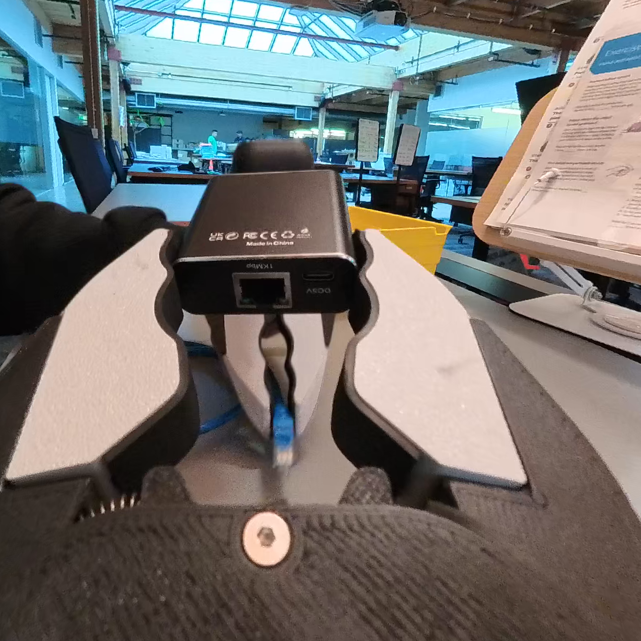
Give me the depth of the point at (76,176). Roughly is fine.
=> Roughly 114 cm.
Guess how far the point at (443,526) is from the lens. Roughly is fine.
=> Roughly 6 cm.
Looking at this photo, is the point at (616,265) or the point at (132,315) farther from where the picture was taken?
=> The point at (616,265).
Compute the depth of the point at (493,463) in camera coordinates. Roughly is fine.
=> Roughly 7 cm.
